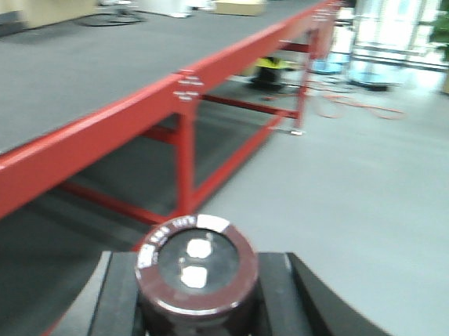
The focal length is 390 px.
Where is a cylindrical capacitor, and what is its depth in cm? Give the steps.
Pixel: (197, 264)
Edges: (141, 295), (252, 295)
Size in the image = 252 - 141 = 111 px
Physical size ≈ 2.8 cm
Depth = focal length × physical size / size in the image = 390 × 2.8 / 111 = 9.8 cm
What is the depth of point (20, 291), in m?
1.448
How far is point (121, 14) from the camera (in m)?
1.874
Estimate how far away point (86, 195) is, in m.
1.704
